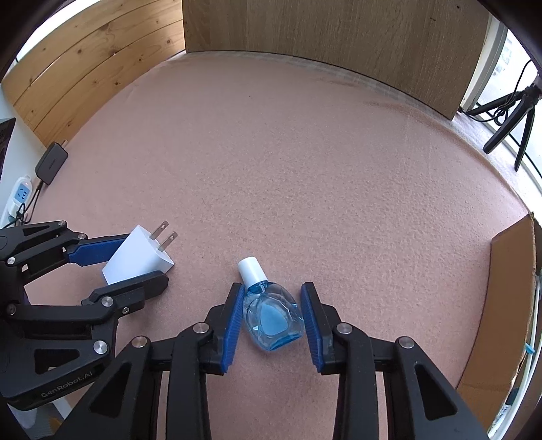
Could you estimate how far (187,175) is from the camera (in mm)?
166

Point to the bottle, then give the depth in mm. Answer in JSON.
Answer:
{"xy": [273, 315], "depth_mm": 108}

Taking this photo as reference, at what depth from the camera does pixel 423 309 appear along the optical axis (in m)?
0.116

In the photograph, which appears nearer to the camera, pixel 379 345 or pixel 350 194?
pixel 379 345

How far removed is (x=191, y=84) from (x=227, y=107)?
11.0 centimetres

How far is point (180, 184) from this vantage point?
0.533 ft

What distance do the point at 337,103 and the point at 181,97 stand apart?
0.203 metres

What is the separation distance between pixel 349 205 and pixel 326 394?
134 mm

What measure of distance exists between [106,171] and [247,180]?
177 mm

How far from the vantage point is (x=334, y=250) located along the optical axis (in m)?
0.136

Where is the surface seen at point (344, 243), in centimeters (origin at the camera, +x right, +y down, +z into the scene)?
(5.0, 0.6, 13.8)

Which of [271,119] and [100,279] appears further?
[271,119]

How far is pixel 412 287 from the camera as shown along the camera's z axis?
0.402 ft

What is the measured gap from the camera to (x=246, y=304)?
113 mm

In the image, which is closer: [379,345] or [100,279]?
[379,345]

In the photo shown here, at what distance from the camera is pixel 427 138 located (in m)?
0.176

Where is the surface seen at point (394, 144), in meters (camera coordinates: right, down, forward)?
(0.124, -0.092, 0.171)

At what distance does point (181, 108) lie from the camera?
0.208m
